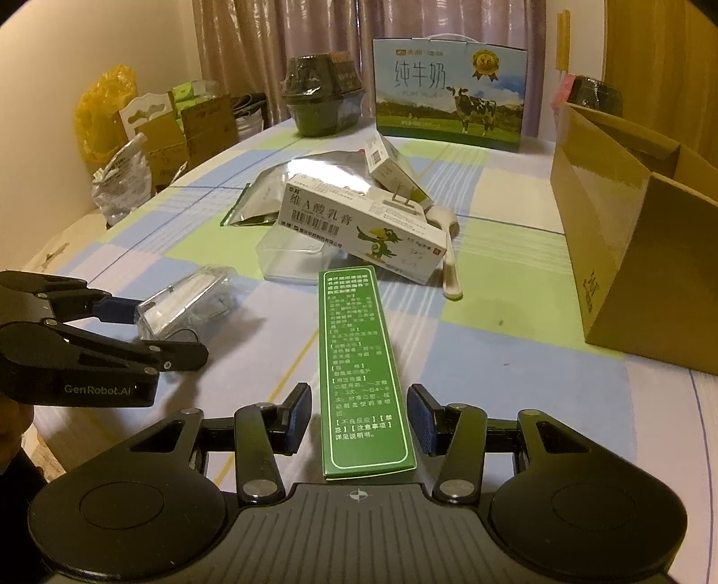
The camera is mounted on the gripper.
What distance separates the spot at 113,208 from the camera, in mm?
892 millimeters

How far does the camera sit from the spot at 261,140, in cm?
59 centimeters

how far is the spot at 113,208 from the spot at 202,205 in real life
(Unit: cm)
83 centimeters

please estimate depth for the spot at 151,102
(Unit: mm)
1055 millimeters

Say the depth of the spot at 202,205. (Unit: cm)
39 centimeters

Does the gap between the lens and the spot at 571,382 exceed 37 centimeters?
no

